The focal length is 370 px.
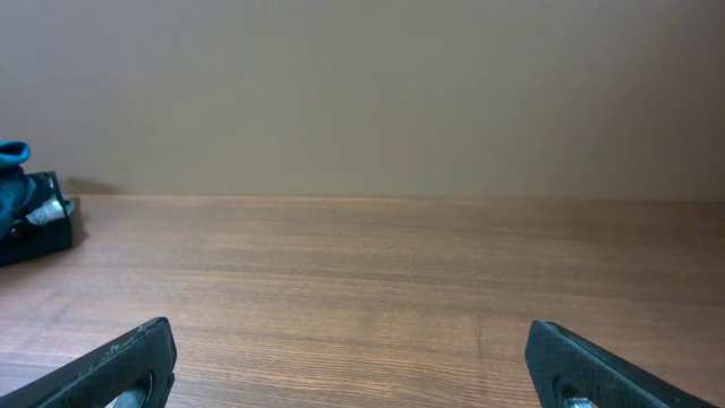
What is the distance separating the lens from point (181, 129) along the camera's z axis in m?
0.629

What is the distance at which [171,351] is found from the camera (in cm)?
9.4

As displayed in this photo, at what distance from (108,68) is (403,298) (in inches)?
23.49

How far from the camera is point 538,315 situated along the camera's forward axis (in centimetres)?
36.1

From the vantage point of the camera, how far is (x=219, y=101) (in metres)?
0.598

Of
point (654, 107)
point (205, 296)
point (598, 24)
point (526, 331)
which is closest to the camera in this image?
point (526, 331)

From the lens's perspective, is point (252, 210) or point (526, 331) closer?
point (526, 331)

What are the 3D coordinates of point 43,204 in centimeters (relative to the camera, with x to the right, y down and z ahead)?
(-45.8, 0.2, 52.7)

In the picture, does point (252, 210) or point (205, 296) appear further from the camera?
point (252, 210)

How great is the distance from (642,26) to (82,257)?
0.814 meters

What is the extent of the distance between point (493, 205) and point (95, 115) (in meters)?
0.696

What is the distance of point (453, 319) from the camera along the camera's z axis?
36.3 cm

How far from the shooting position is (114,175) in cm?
68.9

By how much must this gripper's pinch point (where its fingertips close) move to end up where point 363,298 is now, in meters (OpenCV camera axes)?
(0.005, 0.069, 0.303)

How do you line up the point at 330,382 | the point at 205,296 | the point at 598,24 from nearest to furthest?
the point at 330,382
the point at 205,296
the point at 598,24

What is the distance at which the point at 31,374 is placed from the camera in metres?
0.324

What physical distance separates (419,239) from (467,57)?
26.9cm

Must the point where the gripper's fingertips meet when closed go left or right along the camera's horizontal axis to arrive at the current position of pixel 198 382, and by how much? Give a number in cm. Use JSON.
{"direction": "left", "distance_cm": 13.6}

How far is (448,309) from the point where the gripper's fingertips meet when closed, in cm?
30.4

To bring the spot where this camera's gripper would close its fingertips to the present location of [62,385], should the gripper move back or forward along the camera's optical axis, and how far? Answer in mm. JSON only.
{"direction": "back", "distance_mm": 35}

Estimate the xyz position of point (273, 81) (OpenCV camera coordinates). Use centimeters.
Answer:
(-13.3, -19.0, 57.2)

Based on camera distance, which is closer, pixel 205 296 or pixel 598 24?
pixel 205 296

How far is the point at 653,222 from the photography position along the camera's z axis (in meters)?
0.514

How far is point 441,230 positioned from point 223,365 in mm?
327

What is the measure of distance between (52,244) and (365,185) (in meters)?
0.468

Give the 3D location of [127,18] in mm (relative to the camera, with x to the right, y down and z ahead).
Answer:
(-355, -282, 557)

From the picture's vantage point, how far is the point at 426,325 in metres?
0.357
